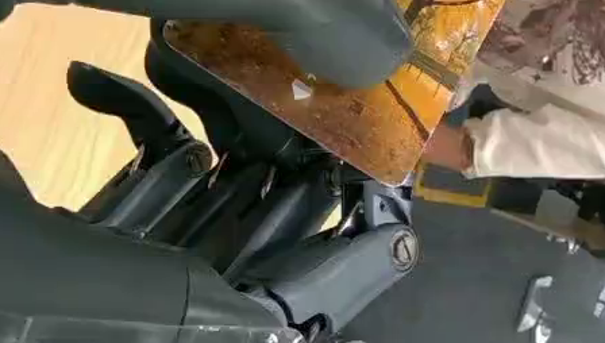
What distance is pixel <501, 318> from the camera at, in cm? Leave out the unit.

310.1

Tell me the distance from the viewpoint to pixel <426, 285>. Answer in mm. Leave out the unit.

2397

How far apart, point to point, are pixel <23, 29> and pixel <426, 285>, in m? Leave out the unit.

2.225

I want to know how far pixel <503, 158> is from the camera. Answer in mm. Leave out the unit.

834

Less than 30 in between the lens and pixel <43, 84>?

Yes

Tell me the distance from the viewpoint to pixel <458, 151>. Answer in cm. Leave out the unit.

85.1

